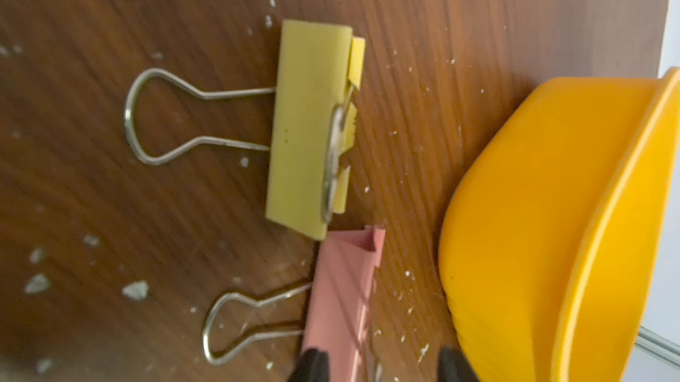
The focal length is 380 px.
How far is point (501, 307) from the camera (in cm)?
15.5
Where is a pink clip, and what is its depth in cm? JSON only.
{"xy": [349, 255], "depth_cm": 12.3}
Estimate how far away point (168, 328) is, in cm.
10.0
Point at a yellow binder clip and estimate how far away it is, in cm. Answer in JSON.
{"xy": [319, 75], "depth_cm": 9.6}
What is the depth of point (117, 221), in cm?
8.5
